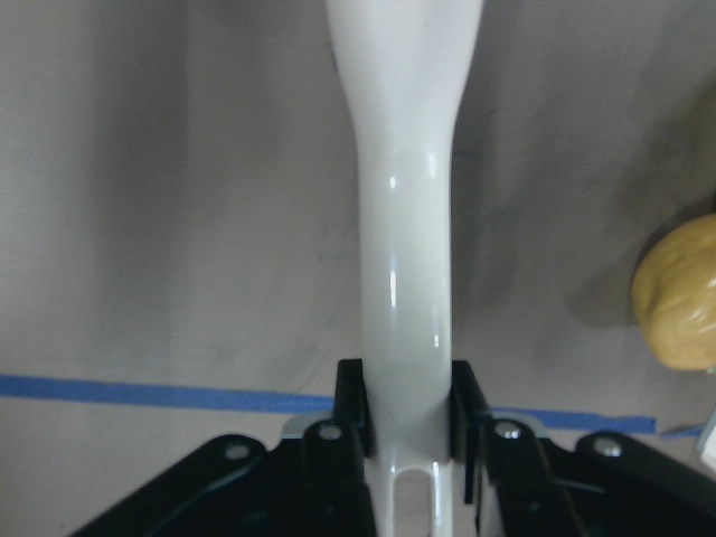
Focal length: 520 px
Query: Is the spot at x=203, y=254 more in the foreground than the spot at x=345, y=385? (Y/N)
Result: N
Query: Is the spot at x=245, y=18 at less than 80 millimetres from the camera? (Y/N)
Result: N
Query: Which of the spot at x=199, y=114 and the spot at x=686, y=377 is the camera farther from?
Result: the spot at x=686, y=377
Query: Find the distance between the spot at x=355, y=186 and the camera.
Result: 221 millimetres
